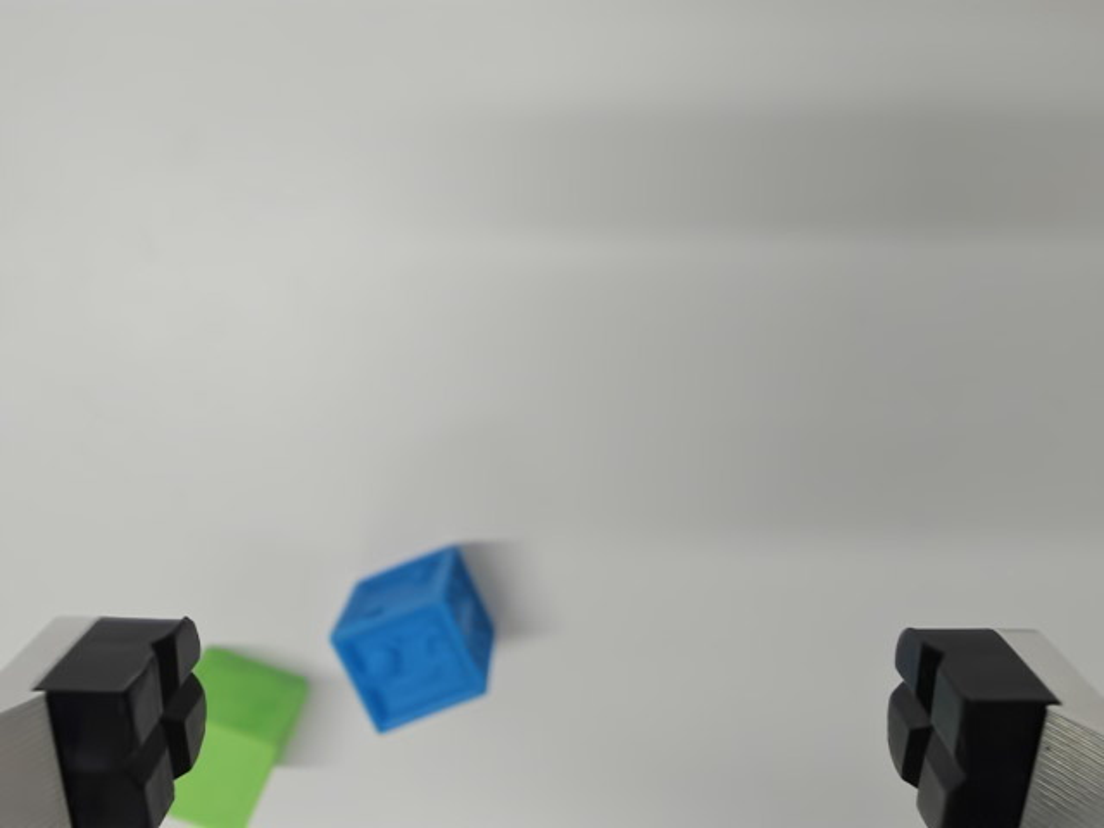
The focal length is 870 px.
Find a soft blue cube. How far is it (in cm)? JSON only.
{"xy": [411, 637], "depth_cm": 38.5}
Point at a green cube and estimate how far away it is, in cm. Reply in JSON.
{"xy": [254, 699], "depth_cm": 42.0}
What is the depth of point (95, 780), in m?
0.091
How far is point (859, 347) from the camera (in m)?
0.408
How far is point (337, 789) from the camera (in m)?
0.463
